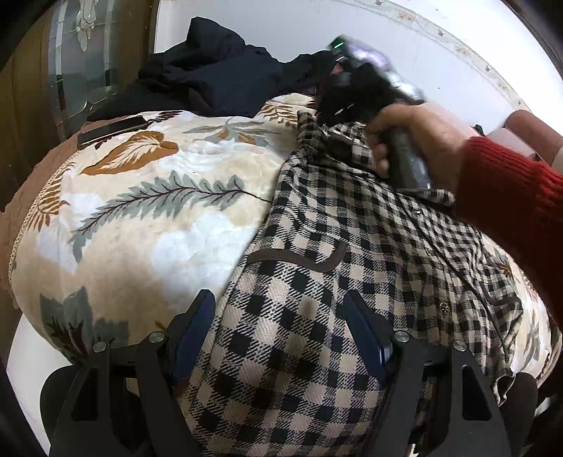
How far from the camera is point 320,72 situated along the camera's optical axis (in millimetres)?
546

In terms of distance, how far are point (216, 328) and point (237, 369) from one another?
0.119ft

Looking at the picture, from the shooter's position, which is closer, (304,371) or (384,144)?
(304,371)

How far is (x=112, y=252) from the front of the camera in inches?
6.28

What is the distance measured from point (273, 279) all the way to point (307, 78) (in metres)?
0.645

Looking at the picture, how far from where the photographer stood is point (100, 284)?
13.9 cm

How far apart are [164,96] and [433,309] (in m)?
0.664

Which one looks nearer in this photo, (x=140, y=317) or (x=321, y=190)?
(x=140, y=317)

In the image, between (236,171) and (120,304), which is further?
(236,171)

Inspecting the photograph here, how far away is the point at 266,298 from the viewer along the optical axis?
0.153 metres

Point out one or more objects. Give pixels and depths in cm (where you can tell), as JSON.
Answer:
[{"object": "leaf-print blanket", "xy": [141, 211], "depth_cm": 19.7}, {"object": "red sleeve", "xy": [510, 197]}, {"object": "black-and-beige checked shirt", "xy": [317, 281], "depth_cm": 17.7}]

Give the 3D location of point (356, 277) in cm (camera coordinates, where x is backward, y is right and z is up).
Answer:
(-19.6, 7.2, -4.1)

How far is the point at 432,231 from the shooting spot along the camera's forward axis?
0.945 feet

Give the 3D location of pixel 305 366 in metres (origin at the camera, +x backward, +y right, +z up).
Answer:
(-0.132, 0.018, -0.093)

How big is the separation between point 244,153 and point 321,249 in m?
0.174

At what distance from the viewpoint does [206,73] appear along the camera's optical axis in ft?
1.179

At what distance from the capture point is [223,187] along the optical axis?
9.64 inches

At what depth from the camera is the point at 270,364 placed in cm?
12.7
